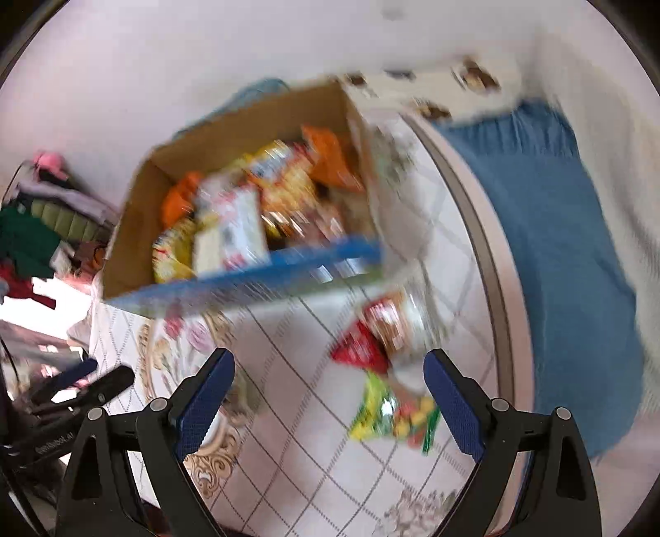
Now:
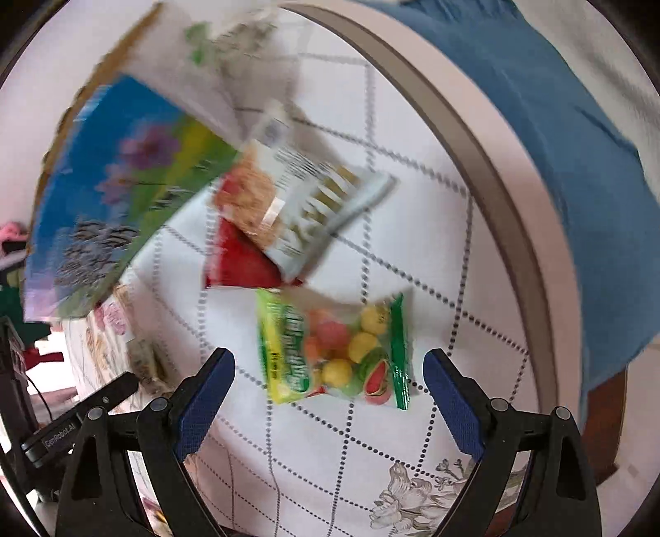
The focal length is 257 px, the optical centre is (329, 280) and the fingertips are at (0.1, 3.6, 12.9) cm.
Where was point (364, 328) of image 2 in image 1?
[421, 408]
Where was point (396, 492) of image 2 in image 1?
[400, 508]
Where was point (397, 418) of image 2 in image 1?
[419, 458]
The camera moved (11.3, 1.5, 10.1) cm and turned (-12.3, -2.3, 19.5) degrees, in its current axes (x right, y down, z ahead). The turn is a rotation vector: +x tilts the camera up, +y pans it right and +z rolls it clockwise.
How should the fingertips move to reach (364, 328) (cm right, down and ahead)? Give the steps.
In image 1: (421, 408)
Lens distortion: too large to triangulate
Depth by eye: about 13.3 cm
Right of the camera = (x - centre x) * depth / focal length = (364 - 329) * 13.3 / 257 = 1.8 cm
Down from the camera = (y - centre y) * depth / focal length = (328 - 280) * 13.3 / 257 = 2.5 cm
Offset = (right, down, depth) - fingertips = (1.8, 2.5, 13.3) - (0.1, 3.6, 12.9) = (1.7, -1.1, 0.4) cm
Between the fingers? maybe
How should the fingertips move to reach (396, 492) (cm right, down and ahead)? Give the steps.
In image 1: (400, 508)
Lens distortion: too large to triangulate
Depth by eye: about 13.4 cm
Right of the camera: about 4.8 cm
Down from the camera: about 15.4 cm
Offset = (right, down, depth) - fingertips = (4.8, 15.4, 13.4) - (0.1, 3.6, 12.9) = (4.7, 11.8, 0.5) cm
Between the fingers? no
